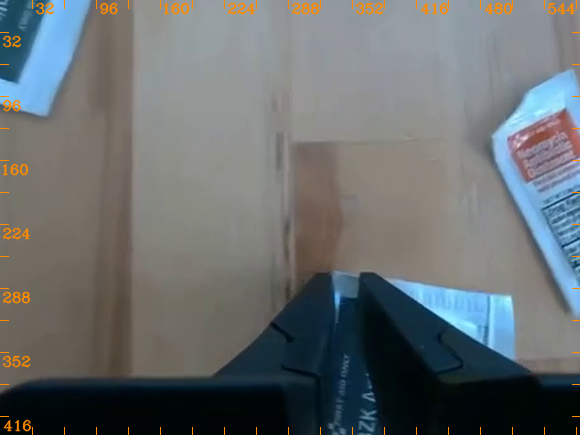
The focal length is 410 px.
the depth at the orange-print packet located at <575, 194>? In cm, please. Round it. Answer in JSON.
{"estimate_cm": 11}
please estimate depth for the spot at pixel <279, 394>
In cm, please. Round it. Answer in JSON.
{"estimate_cm": 4}
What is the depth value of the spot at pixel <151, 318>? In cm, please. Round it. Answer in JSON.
{"estimate_cm": 11}
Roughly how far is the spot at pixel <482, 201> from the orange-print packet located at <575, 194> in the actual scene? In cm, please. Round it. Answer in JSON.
{"estimate_cm": 3}
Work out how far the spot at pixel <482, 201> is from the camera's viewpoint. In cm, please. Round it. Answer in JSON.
{"estimate_cm": 11}
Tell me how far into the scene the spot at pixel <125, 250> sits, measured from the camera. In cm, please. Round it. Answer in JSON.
{"estimate_cm": 11}
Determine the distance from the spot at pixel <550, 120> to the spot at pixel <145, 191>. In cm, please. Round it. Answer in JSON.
{"estimate_cm": 12}
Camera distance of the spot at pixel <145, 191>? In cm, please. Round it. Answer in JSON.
{"estimate_cm": 11}
